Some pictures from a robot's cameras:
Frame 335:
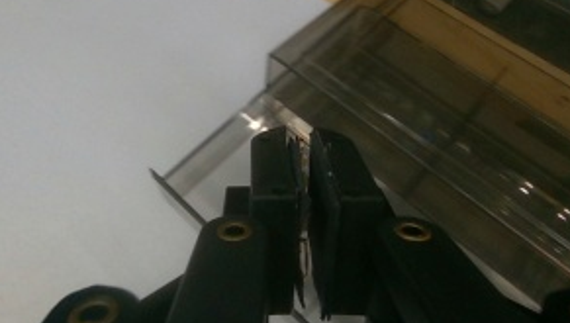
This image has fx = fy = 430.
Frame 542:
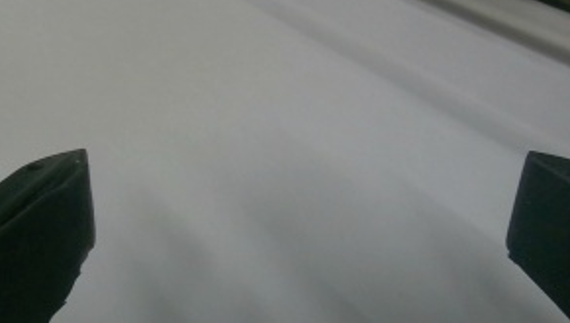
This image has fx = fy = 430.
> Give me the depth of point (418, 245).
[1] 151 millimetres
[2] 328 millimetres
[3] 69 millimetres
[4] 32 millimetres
1
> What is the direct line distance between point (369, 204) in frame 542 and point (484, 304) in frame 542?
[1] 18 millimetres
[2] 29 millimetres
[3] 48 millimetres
3
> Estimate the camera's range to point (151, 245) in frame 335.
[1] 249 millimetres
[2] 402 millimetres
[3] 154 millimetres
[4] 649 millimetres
1
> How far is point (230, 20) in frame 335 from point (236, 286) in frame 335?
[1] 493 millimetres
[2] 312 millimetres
2
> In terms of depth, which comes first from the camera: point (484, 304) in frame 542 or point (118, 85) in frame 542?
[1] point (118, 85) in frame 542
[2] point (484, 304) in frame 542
2
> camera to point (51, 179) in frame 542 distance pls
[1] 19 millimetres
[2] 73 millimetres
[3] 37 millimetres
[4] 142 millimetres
2
